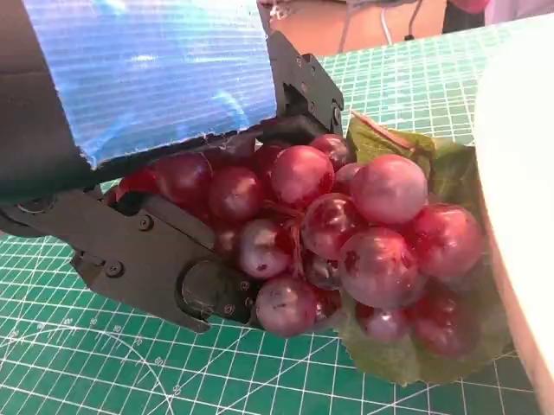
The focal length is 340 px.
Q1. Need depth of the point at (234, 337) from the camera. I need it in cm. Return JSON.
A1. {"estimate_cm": 14.6}

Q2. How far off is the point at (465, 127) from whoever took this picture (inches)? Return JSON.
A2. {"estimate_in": 8.1}

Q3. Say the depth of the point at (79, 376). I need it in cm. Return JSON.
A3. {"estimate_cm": 15.4}

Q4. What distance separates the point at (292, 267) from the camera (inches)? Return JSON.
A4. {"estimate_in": 4.3}

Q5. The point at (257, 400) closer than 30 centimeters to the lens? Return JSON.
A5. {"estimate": true}

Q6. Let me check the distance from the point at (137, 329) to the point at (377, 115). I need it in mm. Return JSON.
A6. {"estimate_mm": 204}

